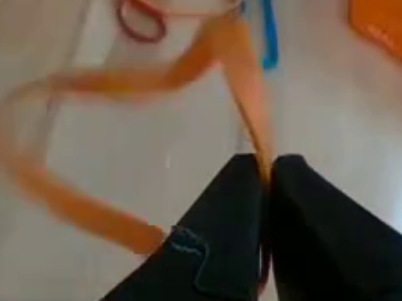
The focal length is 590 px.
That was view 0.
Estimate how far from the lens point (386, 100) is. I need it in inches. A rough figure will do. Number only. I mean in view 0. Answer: 16
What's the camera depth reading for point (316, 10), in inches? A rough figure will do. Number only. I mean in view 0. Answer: 16
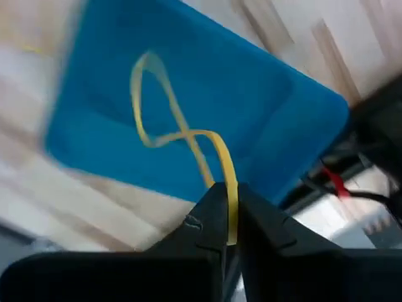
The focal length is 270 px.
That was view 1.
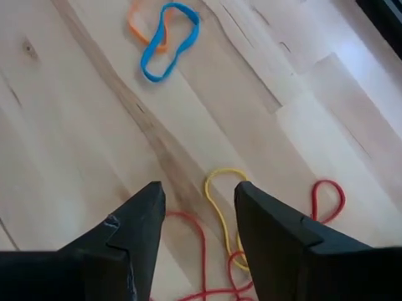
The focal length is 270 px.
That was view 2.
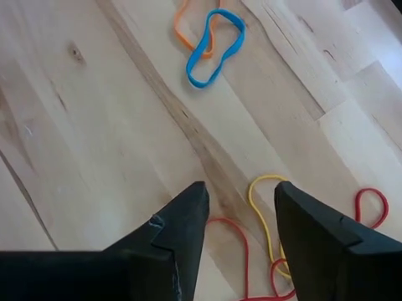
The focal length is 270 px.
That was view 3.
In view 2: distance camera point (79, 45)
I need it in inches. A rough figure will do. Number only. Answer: 8
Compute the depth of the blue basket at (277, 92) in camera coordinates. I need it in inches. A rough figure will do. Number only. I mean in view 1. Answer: 9
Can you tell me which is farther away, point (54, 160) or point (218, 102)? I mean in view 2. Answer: point (218, 102)
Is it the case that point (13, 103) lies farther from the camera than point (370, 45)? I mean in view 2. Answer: nope
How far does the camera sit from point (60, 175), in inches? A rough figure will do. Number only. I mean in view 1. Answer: 11
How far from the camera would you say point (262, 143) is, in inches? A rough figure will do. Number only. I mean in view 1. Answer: 11
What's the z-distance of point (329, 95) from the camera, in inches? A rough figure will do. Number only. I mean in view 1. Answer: 8
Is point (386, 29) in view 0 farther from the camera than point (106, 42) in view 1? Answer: yep
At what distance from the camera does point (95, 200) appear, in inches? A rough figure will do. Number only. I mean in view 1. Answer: 12
